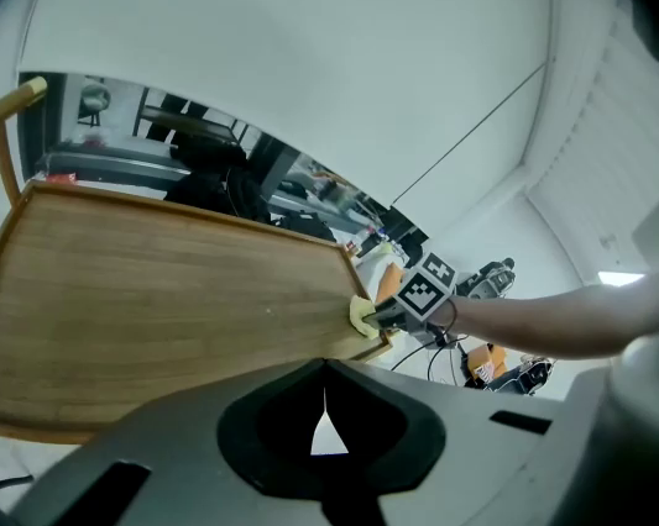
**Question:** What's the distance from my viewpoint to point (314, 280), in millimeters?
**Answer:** Roughly 374 millimeters from the viewpoint.

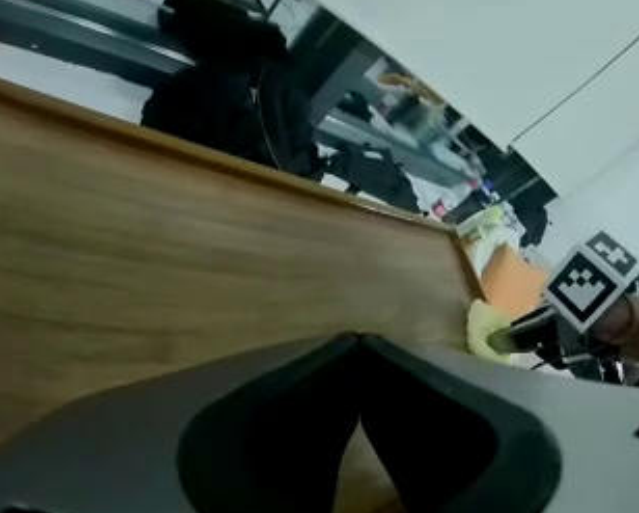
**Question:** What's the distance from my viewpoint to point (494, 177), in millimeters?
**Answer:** Roughly 1826 millimeters from the viewpoint.

